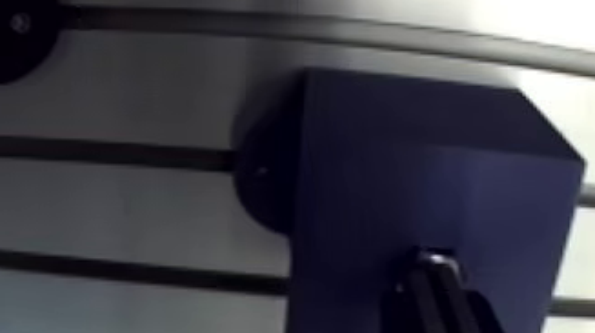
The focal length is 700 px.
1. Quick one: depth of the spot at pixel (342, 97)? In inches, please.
8.0 in.
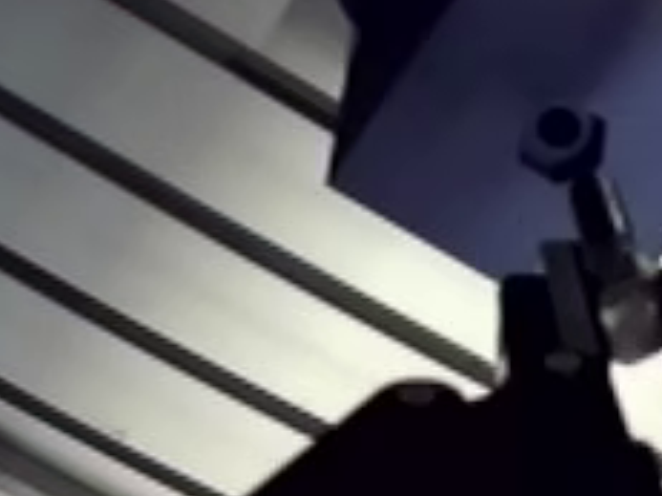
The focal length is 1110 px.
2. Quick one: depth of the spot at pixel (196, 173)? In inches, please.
12.7 in.
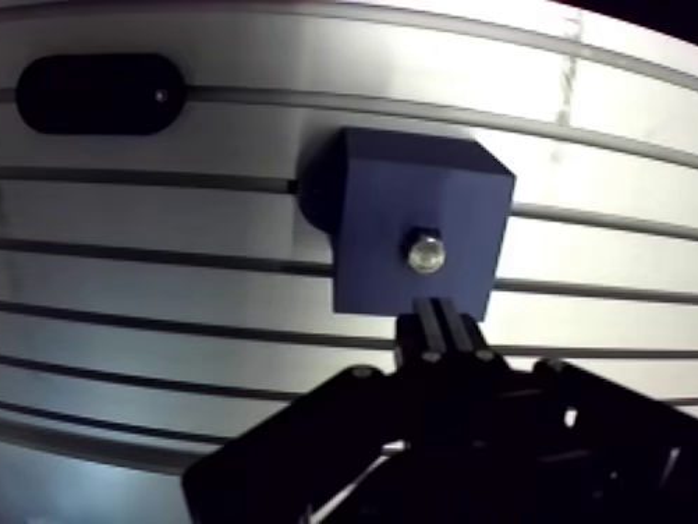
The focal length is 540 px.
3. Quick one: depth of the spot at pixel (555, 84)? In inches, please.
10.7 in.
